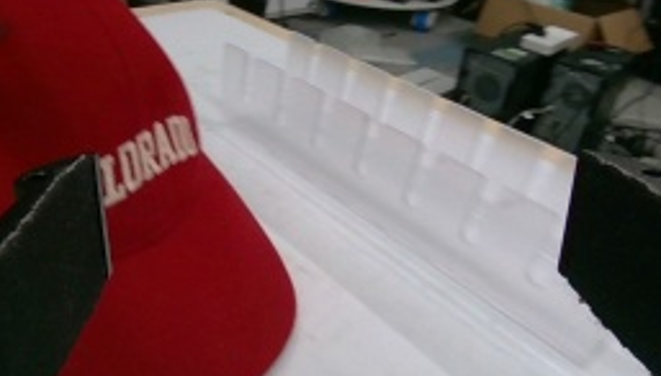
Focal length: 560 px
**Determine whether the brim at (168, 364) is located at a distance greater than 40 cm from the camera. Yes or no?**
no

**Range to pixel (533, 32)?**
179.0 cm

**Please compute the straight-line distance between the brim at (168, 364) and pixel (191, 52).**
40.5 cm

**Camera-to-pixel (150, 83) range?**
21.6 cm

**Tell me which of pixel (397, 184) and pixel (204, 109) is more distant from the lens.**
pixel (204, 109)

